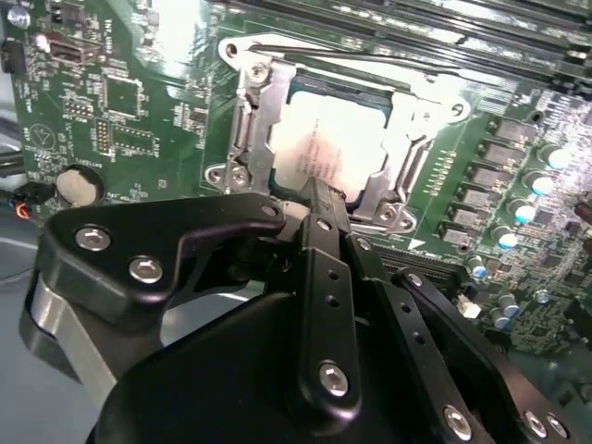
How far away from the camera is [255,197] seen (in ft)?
0.388

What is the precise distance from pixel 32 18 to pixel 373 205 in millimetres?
165

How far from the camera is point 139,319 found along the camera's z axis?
2.73 inches

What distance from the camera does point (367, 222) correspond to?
176 mm

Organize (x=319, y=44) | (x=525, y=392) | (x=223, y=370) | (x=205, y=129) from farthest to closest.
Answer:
(x=205, y=129) → (x=319, y=44) → (x=525, y=392) → (x=223, y=370)

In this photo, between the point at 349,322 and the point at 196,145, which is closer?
the point at 349,322

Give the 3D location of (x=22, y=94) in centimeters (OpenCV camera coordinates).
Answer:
(-12.5, -5.7, 16.6)

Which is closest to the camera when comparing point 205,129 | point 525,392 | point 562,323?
point 525,392

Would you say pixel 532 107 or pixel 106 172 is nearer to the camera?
pixel 532 107

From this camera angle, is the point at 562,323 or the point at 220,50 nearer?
the point at 220,50

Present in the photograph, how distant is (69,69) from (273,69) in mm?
92

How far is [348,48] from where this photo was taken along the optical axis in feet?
0.467

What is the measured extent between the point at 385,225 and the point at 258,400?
127 millimetres

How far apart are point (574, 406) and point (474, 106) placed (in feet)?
0.470

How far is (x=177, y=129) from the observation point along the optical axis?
0.548 ft

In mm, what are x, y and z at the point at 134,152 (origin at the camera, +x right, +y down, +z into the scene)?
(-77, -32, 175)

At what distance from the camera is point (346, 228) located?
137 mm

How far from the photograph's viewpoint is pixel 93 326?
0.068 m

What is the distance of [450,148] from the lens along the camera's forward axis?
15.9 centimetres

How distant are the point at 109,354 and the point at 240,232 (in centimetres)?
4.7

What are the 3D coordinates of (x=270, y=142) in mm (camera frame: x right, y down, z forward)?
(-10, -33, 158)

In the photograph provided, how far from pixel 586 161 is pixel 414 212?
0.074 m

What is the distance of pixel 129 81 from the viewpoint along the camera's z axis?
15.9cm
